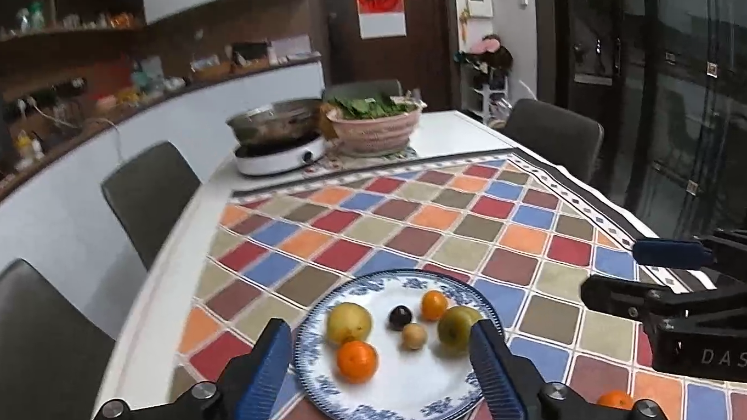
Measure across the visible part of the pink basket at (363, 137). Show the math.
True span ~ 19.8 cm
Edges: (336, 133), (416, 127)
Apparent span = sqrt((416 - 336)**2 + (133 - 127)**2) = 80 px
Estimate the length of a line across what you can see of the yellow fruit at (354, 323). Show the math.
True span ~ 4.5 cm
Edges: (327, 323), (372, 323)
Apparent span = 372 - 327 = 45 px
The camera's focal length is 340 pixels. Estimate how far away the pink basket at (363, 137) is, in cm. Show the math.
Distance from the camera = focal length * true span / apparent span = 340 * 19.8 / 80 = 84.2 cm
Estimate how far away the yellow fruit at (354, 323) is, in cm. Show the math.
Distance from the camera = focal length * true span / apparent span = 340 * 4.5 / 45 = 34.0 cm
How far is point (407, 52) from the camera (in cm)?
217.6
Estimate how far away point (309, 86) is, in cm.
177.9
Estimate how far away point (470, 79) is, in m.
2.107
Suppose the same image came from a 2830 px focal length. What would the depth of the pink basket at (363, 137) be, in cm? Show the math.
Distance from the camera = focal length * true span / apparent span = 2830 * 19.8 / 80 = 700.4 cm
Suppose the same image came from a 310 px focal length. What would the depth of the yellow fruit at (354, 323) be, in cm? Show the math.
Distance from the camera = focal length * true span / apparent span = 310 * 4.5 / 45 = 31.0 cm
